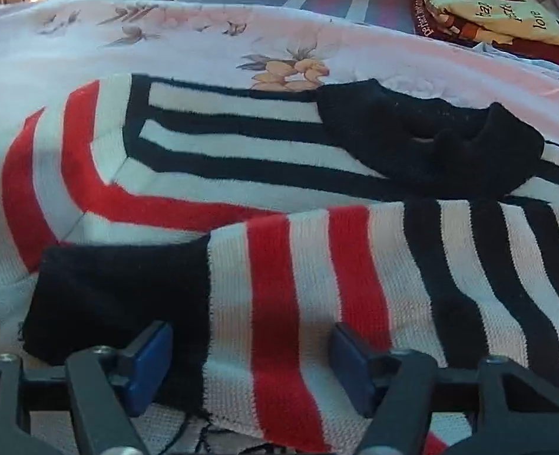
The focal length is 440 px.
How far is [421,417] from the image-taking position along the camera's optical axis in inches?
2.70

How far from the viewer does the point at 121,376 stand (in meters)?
0.09

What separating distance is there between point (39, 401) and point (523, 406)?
0.10 meters

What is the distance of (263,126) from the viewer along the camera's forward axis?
0.866 ft

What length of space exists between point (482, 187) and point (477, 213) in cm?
3.8

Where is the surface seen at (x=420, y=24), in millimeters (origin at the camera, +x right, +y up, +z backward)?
(425, 598, -1156)

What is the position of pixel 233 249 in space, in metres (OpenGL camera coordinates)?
(-0.019, -0.009, -0.177)

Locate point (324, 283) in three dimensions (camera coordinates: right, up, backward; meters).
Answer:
(0.018, -0.022, -0.171)

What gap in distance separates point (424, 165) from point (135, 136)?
0.17m

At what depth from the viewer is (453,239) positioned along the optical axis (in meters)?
0.20

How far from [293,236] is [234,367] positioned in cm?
6.1

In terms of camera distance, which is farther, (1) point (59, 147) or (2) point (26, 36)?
(2) point (26, 36)

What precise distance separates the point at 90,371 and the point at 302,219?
0.402ft

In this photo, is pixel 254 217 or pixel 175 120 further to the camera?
pixel 175 120

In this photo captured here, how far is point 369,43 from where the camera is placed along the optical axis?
0.36 metres

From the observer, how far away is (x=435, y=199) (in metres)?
0.23

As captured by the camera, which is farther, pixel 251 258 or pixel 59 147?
pixel 59 147

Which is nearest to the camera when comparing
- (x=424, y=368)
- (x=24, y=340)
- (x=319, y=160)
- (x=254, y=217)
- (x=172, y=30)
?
(x=424, y=368)

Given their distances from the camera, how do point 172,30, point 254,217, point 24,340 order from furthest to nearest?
point 172,30, point 254,217, point 24,340

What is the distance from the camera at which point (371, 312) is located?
0.17m

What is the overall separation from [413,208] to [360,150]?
0.06 meters

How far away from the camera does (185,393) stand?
14.2cm

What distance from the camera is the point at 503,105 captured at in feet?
1.01
